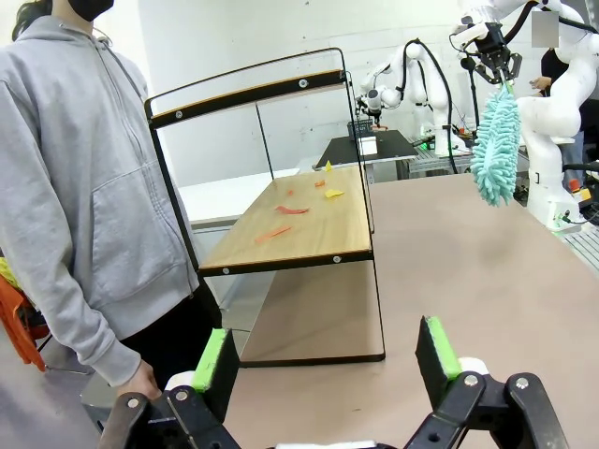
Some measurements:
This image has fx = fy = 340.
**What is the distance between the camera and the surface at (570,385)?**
around 27.0 centimetres

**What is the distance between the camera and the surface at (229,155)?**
around 264.8 centimetres

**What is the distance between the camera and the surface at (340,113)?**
around 339.5 centimetres

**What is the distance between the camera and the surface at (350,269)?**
around 62.8 centimetres

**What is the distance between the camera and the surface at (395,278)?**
around 57.3 centimetres

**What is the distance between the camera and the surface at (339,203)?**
around 49.8 centimetres

